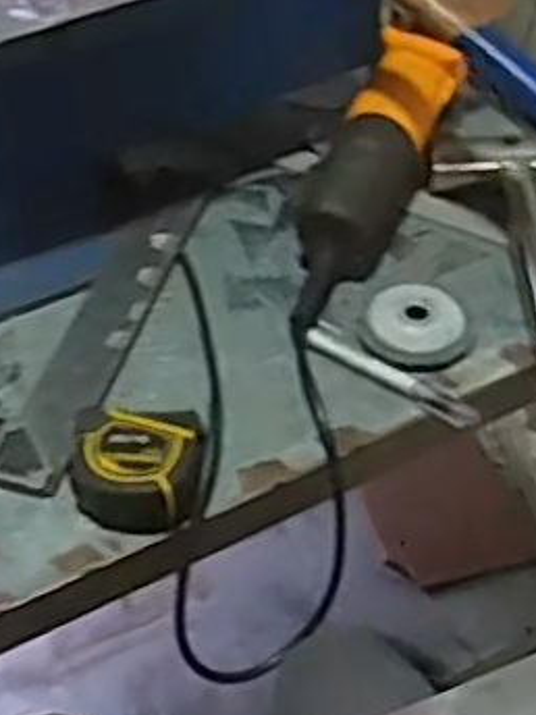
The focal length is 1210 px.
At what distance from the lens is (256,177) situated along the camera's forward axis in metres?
0.909

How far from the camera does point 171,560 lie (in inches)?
27.23

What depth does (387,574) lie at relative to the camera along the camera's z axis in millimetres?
1143

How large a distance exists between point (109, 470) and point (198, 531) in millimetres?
66

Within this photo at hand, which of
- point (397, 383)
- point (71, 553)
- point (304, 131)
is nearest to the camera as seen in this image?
point (71, 553)

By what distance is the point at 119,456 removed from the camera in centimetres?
67.3

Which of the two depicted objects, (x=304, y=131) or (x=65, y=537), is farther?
(x=304, y=131)

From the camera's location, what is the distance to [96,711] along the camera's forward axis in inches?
41.32

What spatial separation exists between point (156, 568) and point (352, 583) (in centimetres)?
48.0

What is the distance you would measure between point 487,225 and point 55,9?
332mm

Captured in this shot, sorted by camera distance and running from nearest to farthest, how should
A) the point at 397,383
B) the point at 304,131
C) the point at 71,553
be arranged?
the point at 71,553 → the point at 397,383 → the point at 304,131

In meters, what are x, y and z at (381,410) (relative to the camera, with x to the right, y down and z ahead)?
(0.069, 0.033, 0.741)

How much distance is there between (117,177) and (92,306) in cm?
11.8

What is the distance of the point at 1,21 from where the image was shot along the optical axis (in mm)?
699

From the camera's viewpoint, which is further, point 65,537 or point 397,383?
point 397,383

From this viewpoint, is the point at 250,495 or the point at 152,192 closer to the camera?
the point at 250,495

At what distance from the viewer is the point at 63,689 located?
3.499 feet

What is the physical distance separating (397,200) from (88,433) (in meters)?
0.297

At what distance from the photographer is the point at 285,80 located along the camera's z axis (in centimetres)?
92.5

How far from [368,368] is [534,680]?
0.225 m

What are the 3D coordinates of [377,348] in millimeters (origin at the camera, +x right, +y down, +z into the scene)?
(69, -6, 772)

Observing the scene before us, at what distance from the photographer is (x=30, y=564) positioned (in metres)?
0.669

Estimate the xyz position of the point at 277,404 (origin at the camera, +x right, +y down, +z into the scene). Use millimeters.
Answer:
(6, 29, 753)
